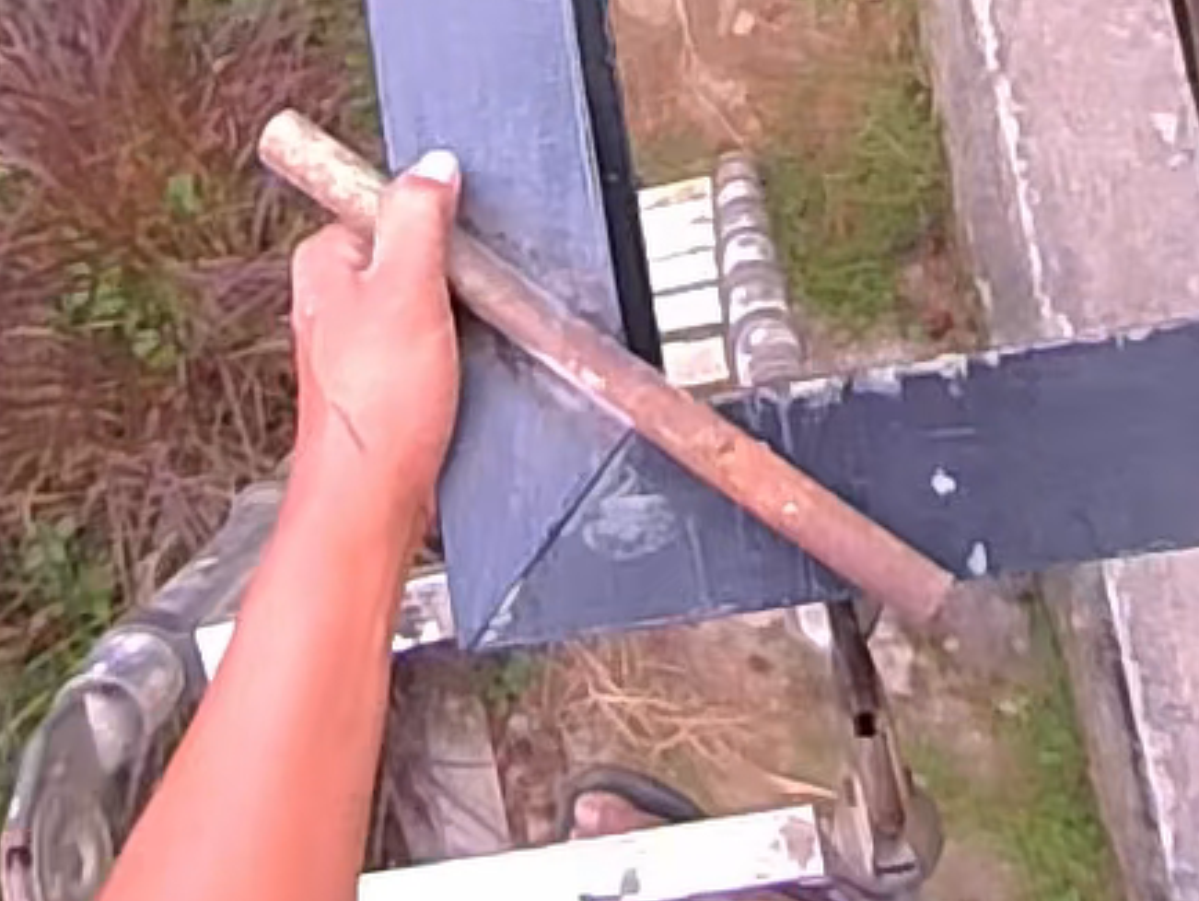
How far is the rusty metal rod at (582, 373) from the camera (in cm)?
53.5
